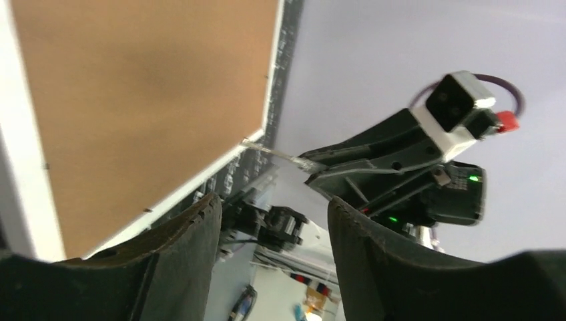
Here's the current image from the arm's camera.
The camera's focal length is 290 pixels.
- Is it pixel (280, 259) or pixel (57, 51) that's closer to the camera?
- Pixel (57, 51), it seems.
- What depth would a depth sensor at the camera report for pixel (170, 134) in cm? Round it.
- Pixel (170, 134) sits about 30 cm away.
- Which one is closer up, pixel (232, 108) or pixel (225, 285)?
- Pixel (232, 108) is nearer.
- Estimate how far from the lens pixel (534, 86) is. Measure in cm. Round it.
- The camera is 66 cm from pixel (534, 86).
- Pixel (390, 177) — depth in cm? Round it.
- That's 25 cm.
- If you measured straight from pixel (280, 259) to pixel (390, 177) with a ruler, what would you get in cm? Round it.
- About 68 cm, straight-line.
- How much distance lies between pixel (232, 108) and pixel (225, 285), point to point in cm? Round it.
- Roughly 49 cm.
